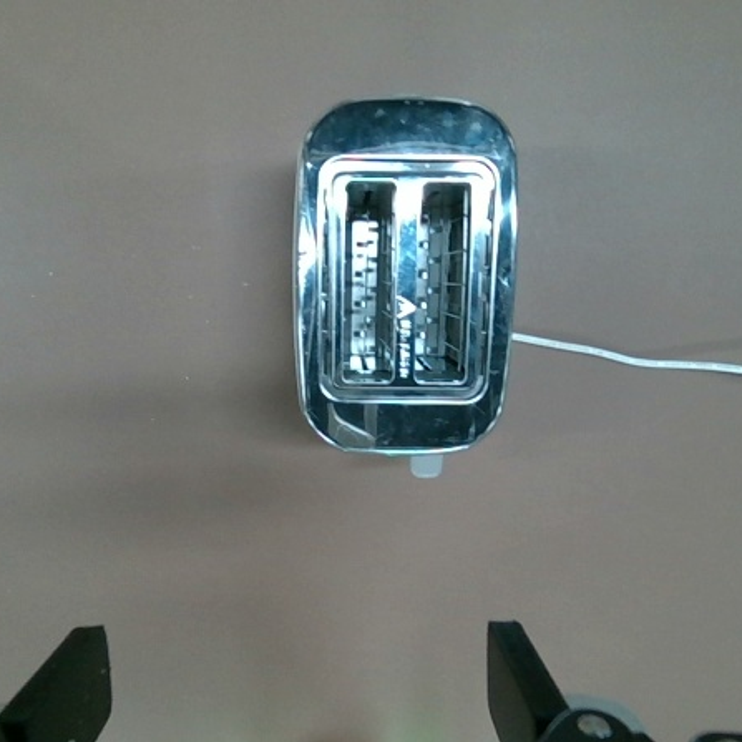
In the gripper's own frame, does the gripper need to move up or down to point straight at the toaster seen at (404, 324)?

up

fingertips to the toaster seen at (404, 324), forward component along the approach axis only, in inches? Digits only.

12

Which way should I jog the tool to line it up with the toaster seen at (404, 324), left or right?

right

